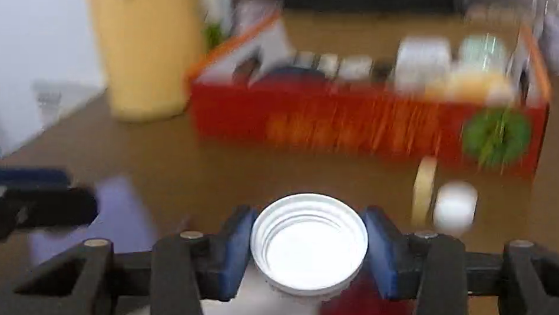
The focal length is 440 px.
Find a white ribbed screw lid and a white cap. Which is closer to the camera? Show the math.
White ribbed screw lid: at (308, 248), depth ~ 12.8 cm
White cap: at (453, 203), depth ~ 29.8 cm
Compare the depths: 12.8 < 29.8
Answer: white ribbed screw lid
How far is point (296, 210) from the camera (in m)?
0.13
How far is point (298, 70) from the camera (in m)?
0.53
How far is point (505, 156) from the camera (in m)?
0.33
